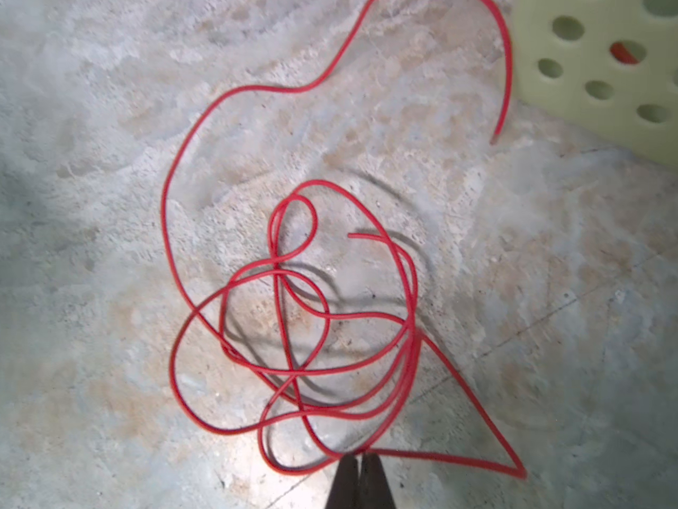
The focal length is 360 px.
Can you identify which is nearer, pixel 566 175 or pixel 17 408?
pixel 566 175

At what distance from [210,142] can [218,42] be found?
0.04m

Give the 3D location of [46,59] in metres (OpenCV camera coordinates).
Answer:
(-0.147, -0.092, 0.193)

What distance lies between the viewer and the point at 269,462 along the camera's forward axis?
128 millimetres

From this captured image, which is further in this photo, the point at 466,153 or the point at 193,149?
the point at 193,149

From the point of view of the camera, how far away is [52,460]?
6.09 inches

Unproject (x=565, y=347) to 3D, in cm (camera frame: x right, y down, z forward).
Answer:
(7.3, 2.8, 11.0)

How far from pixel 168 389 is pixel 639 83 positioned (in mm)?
179

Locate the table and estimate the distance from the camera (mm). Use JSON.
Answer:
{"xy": [0, 232], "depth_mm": 183}

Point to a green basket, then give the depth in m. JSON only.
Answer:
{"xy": [660, 66], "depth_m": 0.078}

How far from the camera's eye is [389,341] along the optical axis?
0.410 feet

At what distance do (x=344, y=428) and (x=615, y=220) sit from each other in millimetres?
112

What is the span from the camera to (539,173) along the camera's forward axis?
12.0 centimetres

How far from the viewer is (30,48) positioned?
197 mm

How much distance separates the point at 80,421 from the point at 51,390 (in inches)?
0.80

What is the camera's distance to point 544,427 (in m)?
0.11

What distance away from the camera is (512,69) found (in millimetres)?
110

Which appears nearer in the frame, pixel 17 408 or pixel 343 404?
pixel 343 404

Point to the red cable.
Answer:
(282,311)

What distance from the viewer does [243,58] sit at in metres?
0.16
